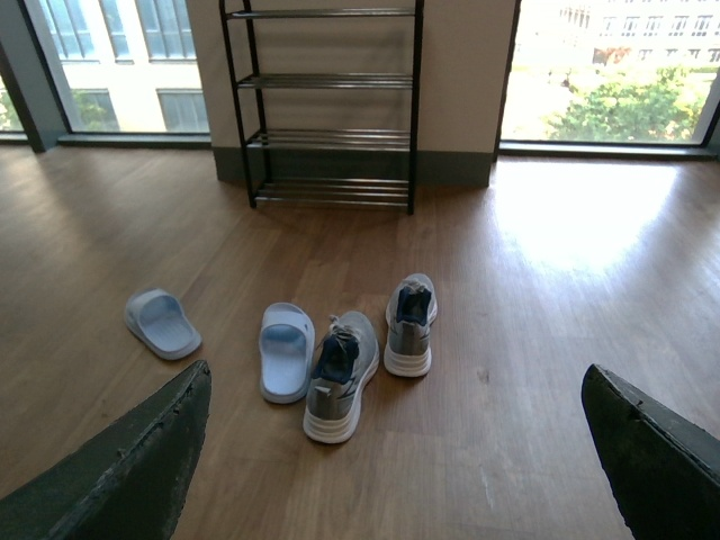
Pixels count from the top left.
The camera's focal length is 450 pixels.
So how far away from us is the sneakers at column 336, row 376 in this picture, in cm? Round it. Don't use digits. Sixty-nine centimetres.
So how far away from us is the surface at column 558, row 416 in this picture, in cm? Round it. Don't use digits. Seventy-four centimetres.
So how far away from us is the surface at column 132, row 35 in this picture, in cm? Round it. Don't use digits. One hundred ninety-three centimetres.
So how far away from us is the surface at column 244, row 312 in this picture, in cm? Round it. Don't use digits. Ninety-nine centimetres.
